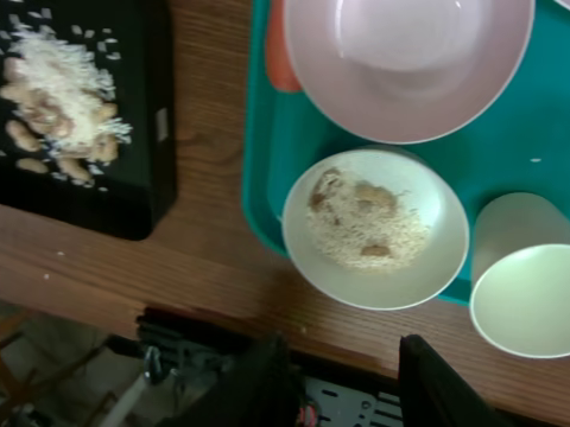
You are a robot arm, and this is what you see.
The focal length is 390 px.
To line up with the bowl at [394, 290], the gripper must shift right.
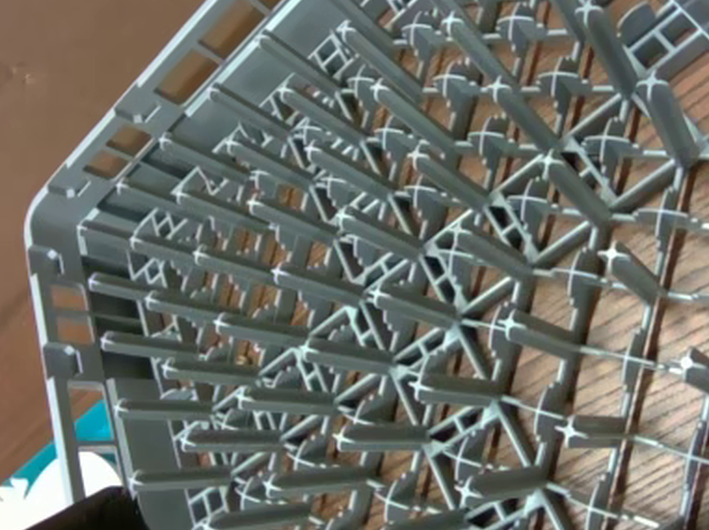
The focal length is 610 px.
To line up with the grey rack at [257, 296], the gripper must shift left.
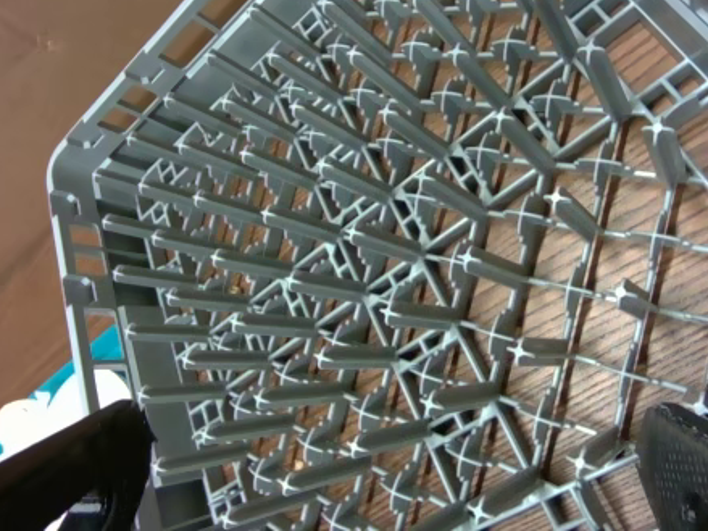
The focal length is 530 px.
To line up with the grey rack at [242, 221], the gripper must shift left.
